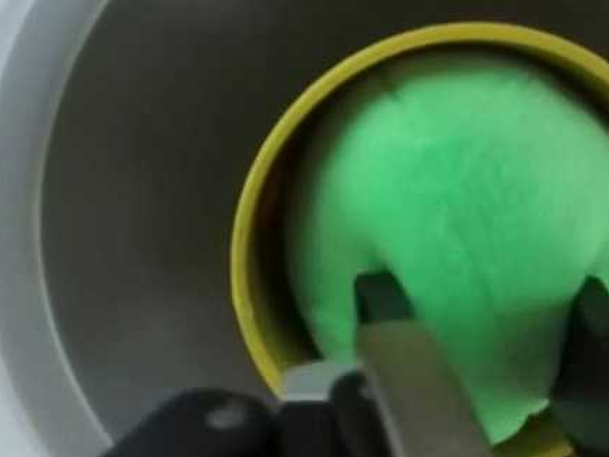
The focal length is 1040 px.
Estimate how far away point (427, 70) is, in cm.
16.8
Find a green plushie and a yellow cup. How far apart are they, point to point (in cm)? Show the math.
Green plushie: at (463, 191), depth: about 16.1 cm
Yellow cup: at (279, 345), depth: about 17.7 cm
Gap in the image plane: about 3.9 cm
Depth gap = 17.7 - 16.1 = 1.6 cm
Straight-line distance = sqrt(gap in the image plane^2 + depth gap^2) = sqrt(3.9^2 + 1.6^2) = 4.2 cm
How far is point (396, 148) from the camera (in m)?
0.164
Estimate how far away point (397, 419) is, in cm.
11.8
